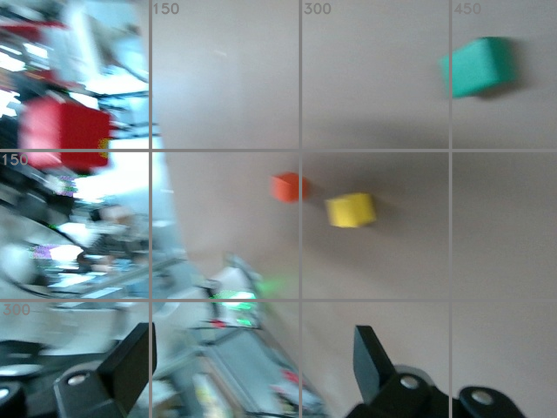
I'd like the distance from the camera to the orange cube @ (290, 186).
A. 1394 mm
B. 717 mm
B.
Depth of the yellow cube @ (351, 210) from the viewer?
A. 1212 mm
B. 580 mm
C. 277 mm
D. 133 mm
B.
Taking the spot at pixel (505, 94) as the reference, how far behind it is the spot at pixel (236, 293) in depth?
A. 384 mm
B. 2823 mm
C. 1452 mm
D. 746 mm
D.
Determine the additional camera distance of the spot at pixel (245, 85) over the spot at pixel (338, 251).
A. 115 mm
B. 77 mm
A.
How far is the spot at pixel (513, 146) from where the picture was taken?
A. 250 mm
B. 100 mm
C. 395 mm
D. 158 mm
C.
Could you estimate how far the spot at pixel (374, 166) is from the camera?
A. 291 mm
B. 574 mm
B.
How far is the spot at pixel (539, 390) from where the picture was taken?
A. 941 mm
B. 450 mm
B.
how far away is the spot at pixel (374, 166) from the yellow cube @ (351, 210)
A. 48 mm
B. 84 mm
B.
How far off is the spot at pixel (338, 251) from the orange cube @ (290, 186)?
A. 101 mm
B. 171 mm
B.
